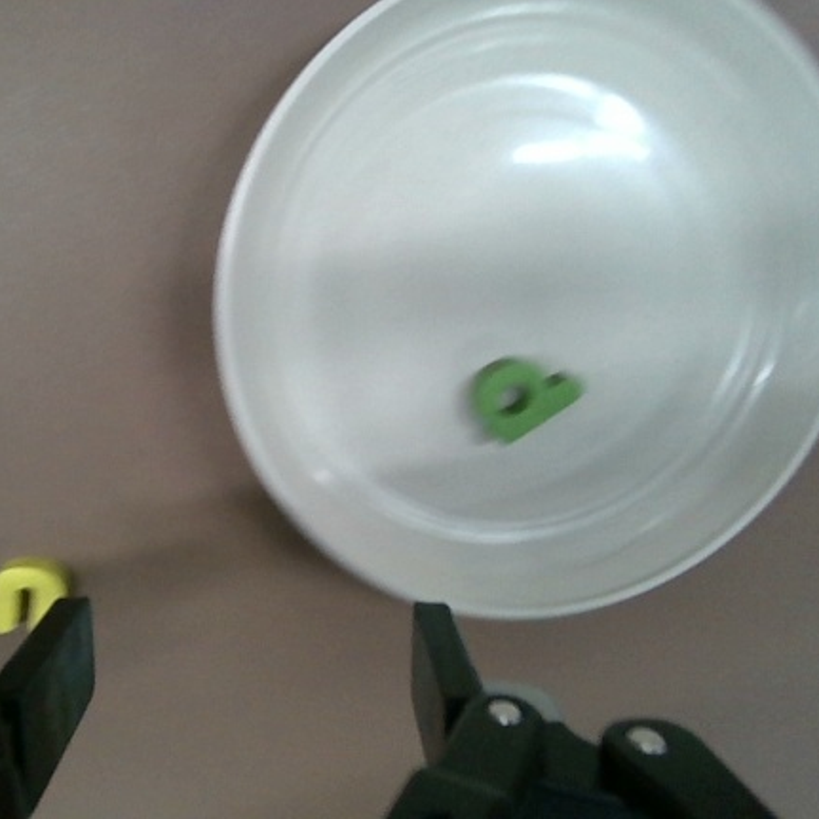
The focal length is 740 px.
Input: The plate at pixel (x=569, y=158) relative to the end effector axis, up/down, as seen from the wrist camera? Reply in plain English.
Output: Measured in the wrist cam image, the plate at pixel (x=569, y=158)'s vertical distance from the end effector's aim line is 11.6 cm up.
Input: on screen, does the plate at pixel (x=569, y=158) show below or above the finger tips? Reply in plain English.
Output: In the photo, the plate at pixel (x=569, y=158) is above the finger tips.
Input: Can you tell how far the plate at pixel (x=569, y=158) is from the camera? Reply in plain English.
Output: From where the picture was taken, the plate at pixel (x=569, y=158) is about 22.7 cm away.
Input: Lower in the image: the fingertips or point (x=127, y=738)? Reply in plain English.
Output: In the image, point (x=127, y=738) appears lower than the fingertips.
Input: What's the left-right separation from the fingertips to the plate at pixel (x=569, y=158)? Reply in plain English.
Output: Relative to the jaws, the side-to-side position of the plate at pixel (x=569, y=158) is 9.3 cm to the right.
